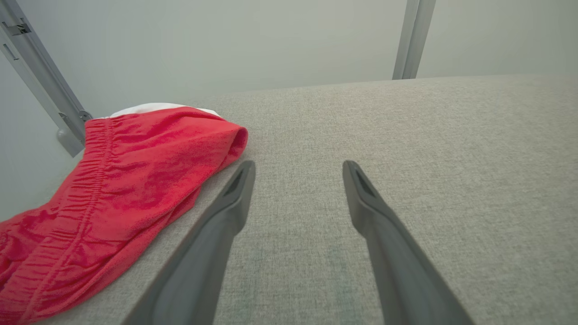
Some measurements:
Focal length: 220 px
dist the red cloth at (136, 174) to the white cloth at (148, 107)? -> Roughly 8.6 cm
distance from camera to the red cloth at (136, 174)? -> Roughly 14.8 cm
